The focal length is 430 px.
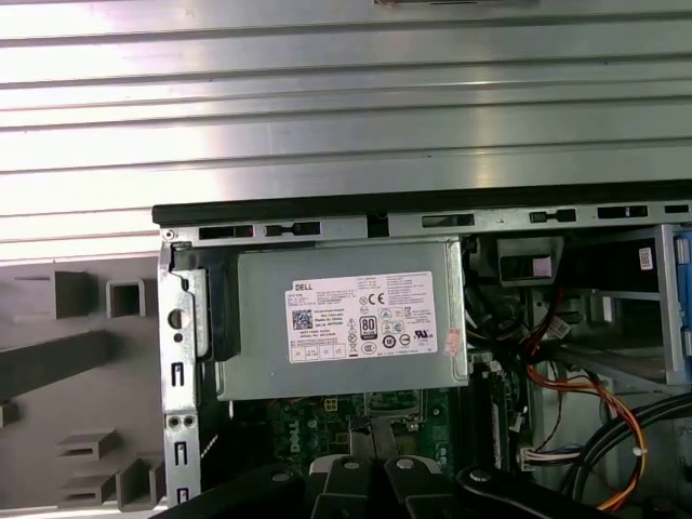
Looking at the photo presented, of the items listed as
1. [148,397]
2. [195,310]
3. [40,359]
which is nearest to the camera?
[195,310]

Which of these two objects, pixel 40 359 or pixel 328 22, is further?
pixel 328 22

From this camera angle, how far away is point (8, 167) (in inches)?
14.96

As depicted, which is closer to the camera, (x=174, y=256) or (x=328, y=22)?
(x=174, y=256)

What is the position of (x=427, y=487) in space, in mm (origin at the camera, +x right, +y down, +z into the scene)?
(18, 49, 94)

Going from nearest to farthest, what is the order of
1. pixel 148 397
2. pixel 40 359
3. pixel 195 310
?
pixel 195 310
pixel 40 359
pixel 148 397

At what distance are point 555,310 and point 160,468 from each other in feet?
1.099

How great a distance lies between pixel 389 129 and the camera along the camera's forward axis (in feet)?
1.276

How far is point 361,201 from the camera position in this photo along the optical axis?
214mm

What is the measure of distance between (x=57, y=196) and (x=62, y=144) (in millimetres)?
47

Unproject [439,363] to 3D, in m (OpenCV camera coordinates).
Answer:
(0.049, 0.052, 0.224)

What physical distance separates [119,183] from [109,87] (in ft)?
0.292

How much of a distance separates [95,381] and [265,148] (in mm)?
253

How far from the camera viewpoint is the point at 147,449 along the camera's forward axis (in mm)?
368

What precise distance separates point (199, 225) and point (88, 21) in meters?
0.312

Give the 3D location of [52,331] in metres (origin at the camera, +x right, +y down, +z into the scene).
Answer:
(-0.256, 0.058, 0.369)

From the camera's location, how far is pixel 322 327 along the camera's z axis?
0.223 meters

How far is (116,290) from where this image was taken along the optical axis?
1.107 feet

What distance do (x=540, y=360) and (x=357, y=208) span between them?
208 millimetres

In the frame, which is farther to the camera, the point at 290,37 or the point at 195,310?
the point at 290,37

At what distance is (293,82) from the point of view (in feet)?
1.275

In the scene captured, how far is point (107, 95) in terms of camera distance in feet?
1.261

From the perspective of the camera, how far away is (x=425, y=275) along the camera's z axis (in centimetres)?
22.5
